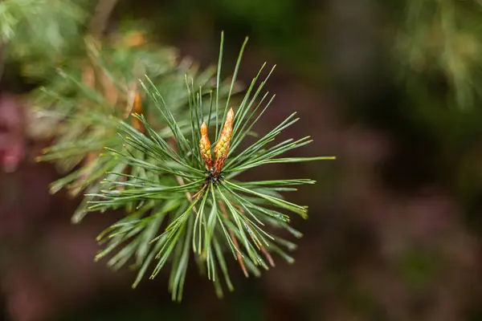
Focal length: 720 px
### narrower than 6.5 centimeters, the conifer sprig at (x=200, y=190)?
Nope

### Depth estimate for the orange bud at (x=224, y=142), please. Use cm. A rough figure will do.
32 centimeters

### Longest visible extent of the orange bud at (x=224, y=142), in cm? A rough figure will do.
3 centimeters

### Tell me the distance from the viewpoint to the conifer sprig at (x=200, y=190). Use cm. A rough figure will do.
33 centimeters

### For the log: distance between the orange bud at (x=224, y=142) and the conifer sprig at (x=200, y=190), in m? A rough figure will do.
0.03 meters

